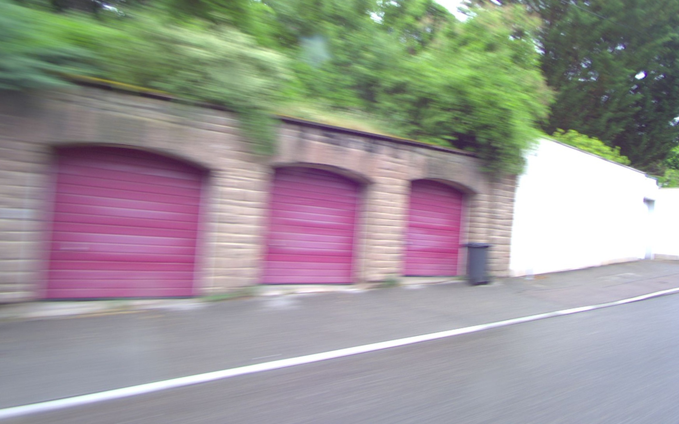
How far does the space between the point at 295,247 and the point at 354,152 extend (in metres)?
2.10

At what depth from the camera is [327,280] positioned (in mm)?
7814

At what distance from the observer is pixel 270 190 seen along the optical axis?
7.20 meters

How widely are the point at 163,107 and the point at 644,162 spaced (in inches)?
847

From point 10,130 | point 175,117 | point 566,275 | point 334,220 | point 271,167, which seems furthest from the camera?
point 566,275

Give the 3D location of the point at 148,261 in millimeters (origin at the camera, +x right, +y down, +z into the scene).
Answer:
(-3056, 769, 6181)

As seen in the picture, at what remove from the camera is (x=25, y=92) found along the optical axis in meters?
5.06

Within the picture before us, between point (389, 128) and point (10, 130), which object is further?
point (389, 128)

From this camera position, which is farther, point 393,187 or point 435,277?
point 435,277

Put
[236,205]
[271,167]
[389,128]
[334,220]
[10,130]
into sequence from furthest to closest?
[389,128], [334,220], [271,167], [236,205], [10,130]

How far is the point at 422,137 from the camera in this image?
28.2 ft

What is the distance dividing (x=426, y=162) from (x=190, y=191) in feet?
16.1

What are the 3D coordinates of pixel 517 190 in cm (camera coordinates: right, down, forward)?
(458, -53, 982)

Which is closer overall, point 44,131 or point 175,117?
point 44,131

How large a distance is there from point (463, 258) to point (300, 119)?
469 centimetres

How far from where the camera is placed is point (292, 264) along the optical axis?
743 cm

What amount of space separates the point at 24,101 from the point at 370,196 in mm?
5567

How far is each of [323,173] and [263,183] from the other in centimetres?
127

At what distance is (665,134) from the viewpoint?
54.3ft

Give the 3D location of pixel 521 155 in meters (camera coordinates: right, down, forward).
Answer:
(4.61, -1.37, 9.67)

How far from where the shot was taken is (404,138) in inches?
322

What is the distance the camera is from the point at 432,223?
921 cm

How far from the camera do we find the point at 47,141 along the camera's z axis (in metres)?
5.54
